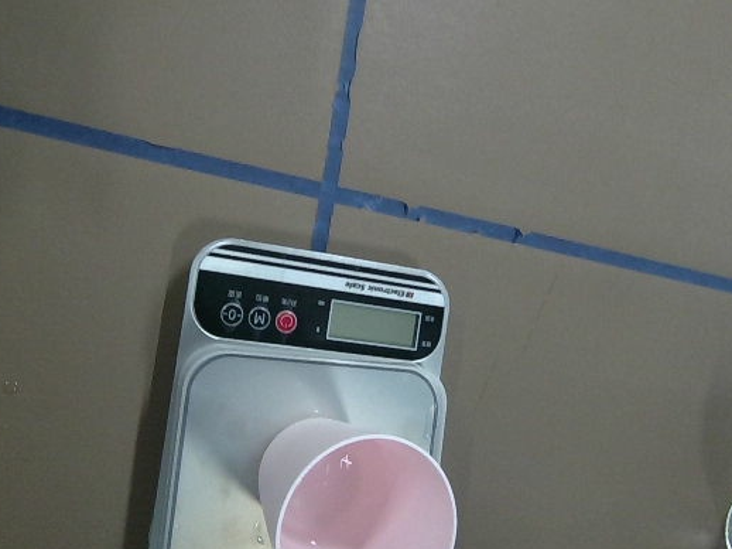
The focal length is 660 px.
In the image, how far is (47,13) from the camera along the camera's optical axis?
32.5 centimetres

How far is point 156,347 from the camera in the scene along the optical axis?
1.136 feet

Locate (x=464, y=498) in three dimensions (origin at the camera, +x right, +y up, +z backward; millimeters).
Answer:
(61, -139, -411)

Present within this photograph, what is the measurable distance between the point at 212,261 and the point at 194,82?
0.098 meters

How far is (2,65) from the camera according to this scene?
1.046 ft

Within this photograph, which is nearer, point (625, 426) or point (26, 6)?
point (26, 6)

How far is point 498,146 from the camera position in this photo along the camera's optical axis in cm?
41.5

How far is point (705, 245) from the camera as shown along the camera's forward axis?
18.66 inches

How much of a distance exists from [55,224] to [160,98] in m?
0.085

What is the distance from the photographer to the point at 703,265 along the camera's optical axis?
18.64 inches

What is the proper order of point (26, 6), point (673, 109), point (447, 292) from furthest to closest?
point (673, 109) > point (447, 292) > point (26, 6)

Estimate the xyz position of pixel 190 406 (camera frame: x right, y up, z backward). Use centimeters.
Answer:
(-8.8, -6.6, -32.5)

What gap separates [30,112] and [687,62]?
0.421m

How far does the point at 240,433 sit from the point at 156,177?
0.464ft

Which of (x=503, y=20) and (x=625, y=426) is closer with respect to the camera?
(x=503, y=20)

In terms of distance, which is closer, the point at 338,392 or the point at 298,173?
the point at 338,392

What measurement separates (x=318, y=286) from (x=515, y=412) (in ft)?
0.525

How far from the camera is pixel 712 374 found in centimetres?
47.8

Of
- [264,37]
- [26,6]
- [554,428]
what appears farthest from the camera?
[554,428]

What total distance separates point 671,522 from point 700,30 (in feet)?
1.133

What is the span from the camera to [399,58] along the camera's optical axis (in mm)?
391

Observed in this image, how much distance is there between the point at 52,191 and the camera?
12.92 inches

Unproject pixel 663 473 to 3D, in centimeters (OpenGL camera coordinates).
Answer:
(20.7, -13.8, -46.5)
